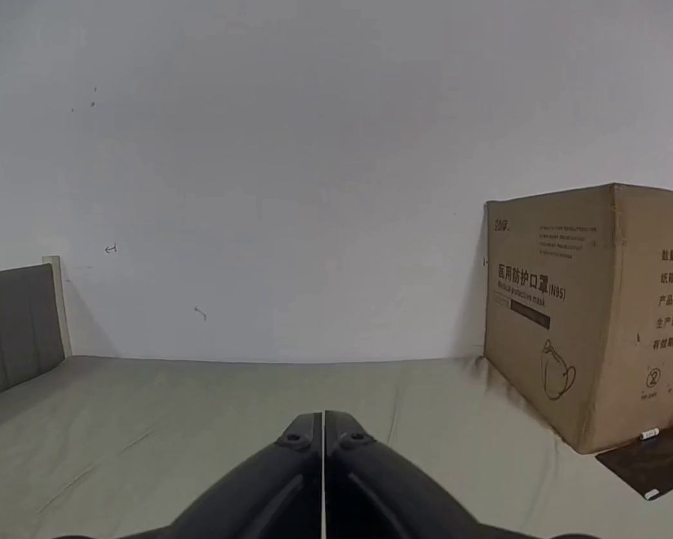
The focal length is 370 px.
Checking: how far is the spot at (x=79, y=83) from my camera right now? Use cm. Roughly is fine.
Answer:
105
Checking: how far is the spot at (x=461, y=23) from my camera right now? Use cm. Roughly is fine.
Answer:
101
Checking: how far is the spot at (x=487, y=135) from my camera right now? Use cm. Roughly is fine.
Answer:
105
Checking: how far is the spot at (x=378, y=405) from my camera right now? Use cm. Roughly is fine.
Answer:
83
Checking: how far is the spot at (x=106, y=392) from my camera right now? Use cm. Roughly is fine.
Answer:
85
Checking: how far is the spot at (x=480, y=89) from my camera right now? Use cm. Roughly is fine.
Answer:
104
